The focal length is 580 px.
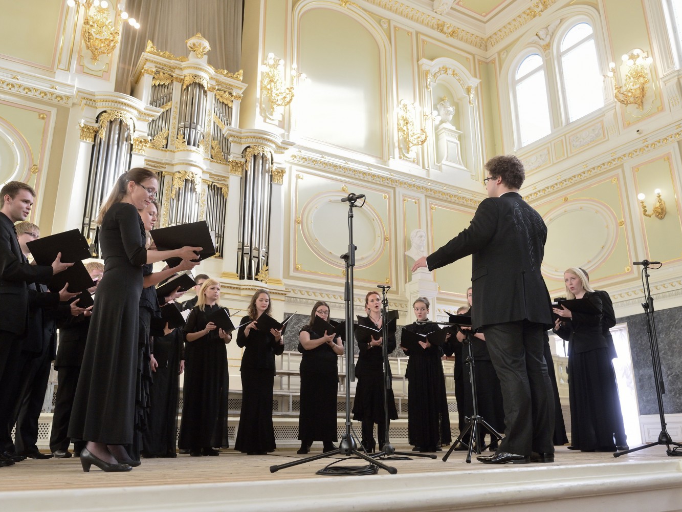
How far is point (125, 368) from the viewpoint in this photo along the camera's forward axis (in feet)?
8.16

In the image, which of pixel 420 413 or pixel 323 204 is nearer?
pixel 420 413

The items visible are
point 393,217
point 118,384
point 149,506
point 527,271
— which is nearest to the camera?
point 149,506

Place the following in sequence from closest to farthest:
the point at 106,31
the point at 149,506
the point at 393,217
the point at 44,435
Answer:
the point at 149,506, the point at 44,435, the point at 106,31, the point at 393,217

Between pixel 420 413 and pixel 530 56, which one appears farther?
pixel 530 56

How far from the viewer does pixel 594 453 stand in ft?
12.8

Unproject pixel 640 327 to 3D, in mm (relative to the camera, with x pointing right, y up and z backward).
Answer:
(4408, -1059, -8522)

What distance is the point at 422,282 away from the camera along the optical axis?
9671mm

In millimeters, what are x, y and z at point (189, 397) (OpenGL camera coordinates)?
(-1151, -1071, -4381)

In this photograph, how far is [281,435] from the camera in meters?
5.76

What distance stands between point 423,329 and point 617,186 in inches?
233

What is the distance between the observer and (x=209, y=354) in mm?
4491

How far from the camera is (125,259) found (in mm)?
2564

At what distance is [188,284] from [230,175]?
5517 millimetres

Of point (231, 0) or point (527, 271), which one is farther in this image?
point (231, 0)

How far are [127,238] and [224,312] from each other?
1.85 m

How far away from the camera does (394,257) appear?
10.1 metres

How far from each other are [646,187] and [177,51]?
794 centimetres

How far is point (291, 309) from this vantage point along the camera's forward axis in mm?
8864

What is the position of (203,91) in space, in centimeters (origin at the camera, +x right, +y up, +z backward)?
(-214, 255, -895)

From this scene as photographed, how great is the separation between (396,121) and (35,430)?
8.70 metres

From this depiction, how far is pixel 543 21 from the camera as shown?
11285 mm

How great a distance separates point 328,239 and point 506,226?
6.73m
